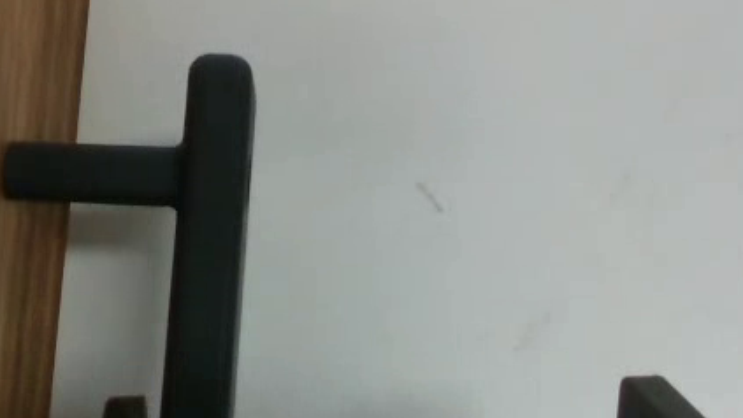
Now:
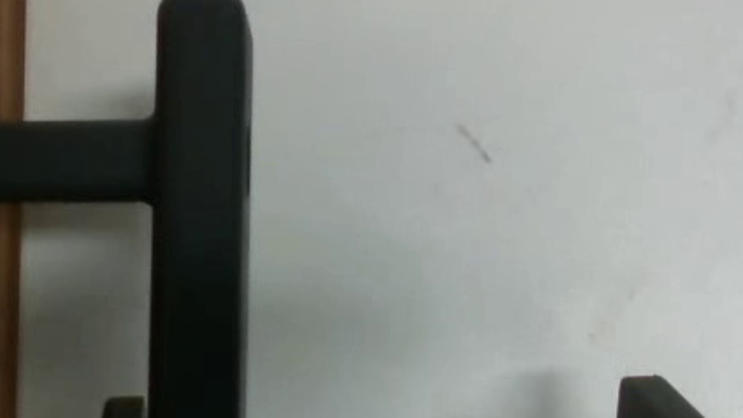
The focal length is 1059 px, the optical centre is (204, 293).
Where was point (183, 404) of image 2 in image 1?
[192, 353]
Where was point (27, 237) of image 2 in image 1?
[67, 252]
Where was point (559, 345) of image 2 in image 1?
[488, 359]
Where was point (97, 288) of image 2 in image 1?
[121, 295]
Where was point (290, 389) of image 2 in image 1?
[272, 384]
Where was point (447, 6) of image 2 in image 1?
[414, 91]
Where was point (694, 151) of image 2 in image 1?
[600, 214]
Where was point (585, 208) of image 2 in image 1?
[514, 253]
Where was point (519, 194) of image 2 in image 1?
[462, 239]
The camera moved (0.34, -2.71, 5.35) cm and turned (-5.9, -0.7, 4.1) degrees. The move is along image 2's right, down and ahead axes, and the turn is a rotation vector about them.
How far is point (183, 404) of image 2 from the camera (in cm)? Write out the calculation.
Match in image 1: (192, 353)
Lens distortion: small
With the camera's turn undone = (192, 353) rotated by (5.9, 0.7, -4.1) degrees = (205, 244)
Disparity in y = 244 - 404 = -160 px
Pixels from centre = 244 - 293 = -49 px
Depth = (focal length * move down - pixels from centre * move ahead) / disparity = (1059 * (-2.71) - (-49) * 5.35) / (-160) = (-2869.89 - (-262.15)) / (-160) = -2607.74 / (-160) = 16.3 cm
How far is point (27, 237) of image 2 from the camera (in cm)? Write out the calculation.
Match in image 1: (67, 252)
Lens distortion: small
With the camera's turn undone = (67, 252) rotated by (5.9, 0.7, -4.1) degrees = (72, 152)
Disparity in y = 152 - 237 = -85 px
Pixels from centre = 152 - 293 = -141 px
Depth = (focal length * move down - pixels from centre * move ahead) / disparity = (1059 * (-2.71) - (-141) * 5.35) / (-85) = (-2869.89 - (-754.35)) / (-85) = -2115.54 / (-85) = 24.9 cm
